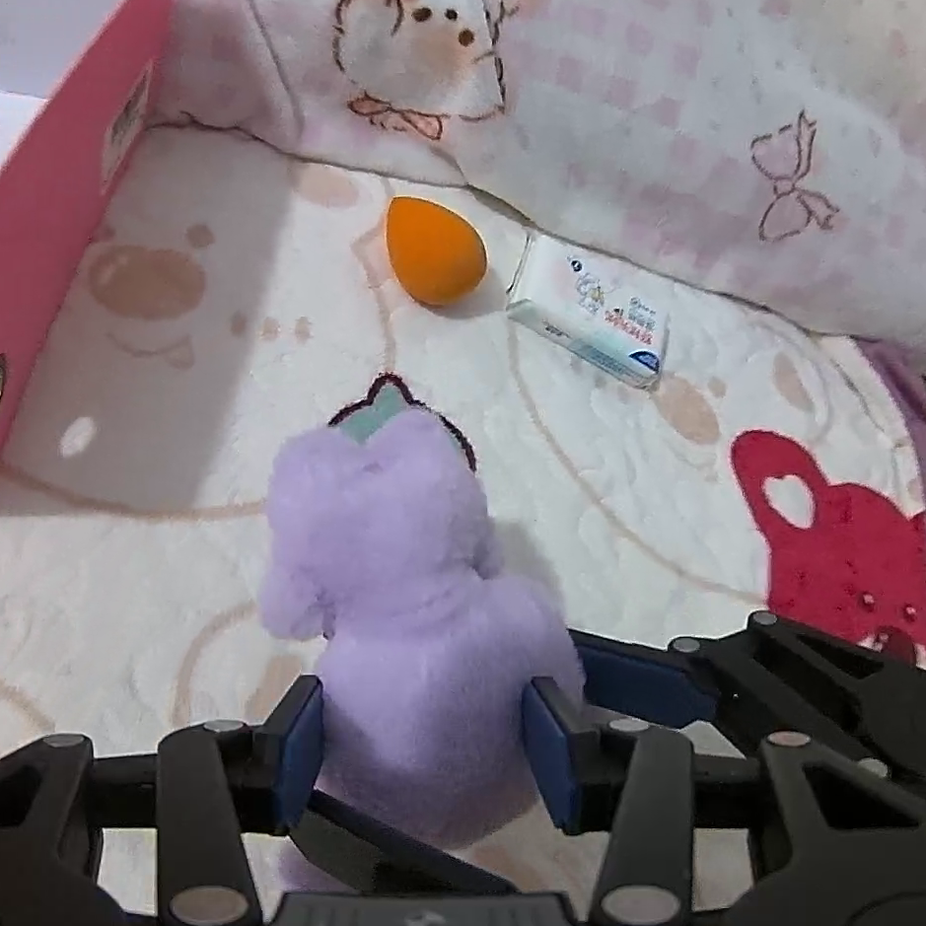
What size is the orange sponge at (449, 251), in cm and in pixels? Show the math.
Physical size ≈ 4.1 cm
Endpoints: (388, 251), (485, 251)
Apparent size = 485 - 388 = 97 px
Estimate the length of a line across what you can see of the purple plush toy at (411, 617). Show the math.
Physical size ≈ 9.5 cm
Endpoints: (348, 436), (488, 833)
Apparent size = √((488 - 348)² + (833 - 436)²) = 421 px
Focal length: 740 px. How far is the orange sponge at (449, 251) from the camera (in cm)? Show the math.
Distance from the camera = focal length × physical size / apparent size = 740 × 4.1 / 97 = 31.3 cm
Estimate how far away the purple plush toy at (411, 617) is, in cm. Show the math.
Distance from the camera = focal length × physical size / apparent size = 740 × 9.5 / 421 = 16.7 cm
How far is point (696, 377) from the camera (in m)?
0.371
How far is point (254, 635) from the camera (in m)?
0.247
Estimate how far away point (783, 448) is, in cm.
37.9
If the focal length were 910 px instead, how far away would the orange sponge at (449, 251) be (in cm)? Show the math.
Distance from the camera = focal length × physical size / apparent size = 910 × 4.1 / 97 = 38.5 cm
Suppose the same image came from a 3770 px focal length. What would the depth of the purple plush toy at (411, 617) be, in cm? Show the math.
Distance from the camera = focal length × physical size / apparent size = 3770 × 9.5 / 421 = 85.1 cm
